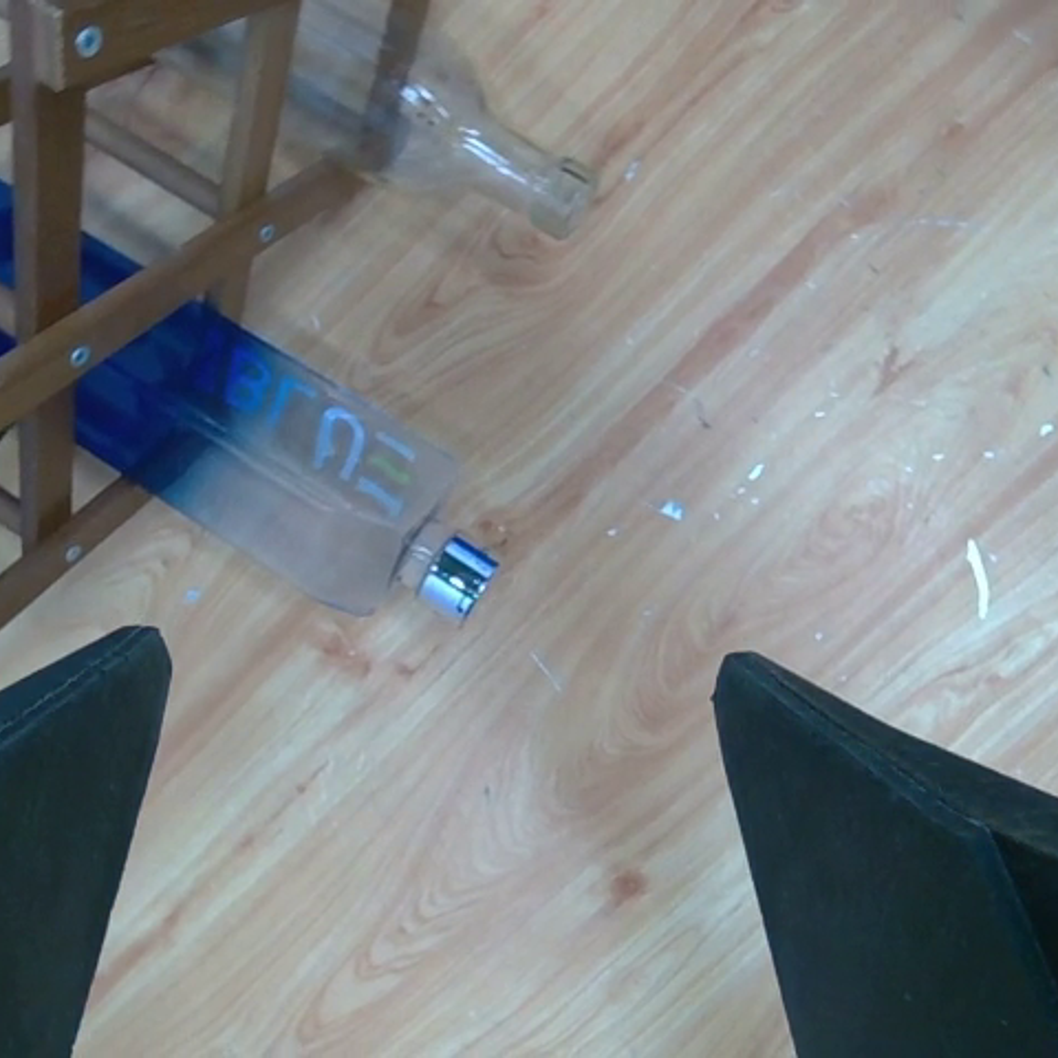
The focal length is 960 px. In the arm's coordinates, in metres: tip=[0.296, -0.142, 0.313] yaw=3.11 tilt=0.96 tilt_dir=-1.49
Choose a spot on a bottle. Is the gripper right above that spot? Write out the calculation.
Bottle: pixel (402, 126)
Going straight down, the gripper lands at: (543, 628)
Error right in the picture ≈ -0.053 m
Error up in the picture ≈ 0.198 m
Picture right, in the arm's axes = (cos(yaw), sin(yaw)) = (cos(3.11), sin(3.11)) = (-1.000, 0.032)
Picture up, in the arm's axes = (-sin(yaw), cos(yaw)) = (-0.032, -1.000)
Move = error right × picture right + error up × picture up = -0.053 × (-1.000, 0.032) + 0.198 × (-0.032, -1.000) = (0.047, -0.200) m
Target = tip + move = (0.296, -0.142) + (0.047, -0.200) = (0.343, -0.342) m
Distance to move = √(0.047² + (-0.200)²) = 0.205 m
Lined up (within 0.02 m)? 0.205 ≥ 0.02, so no
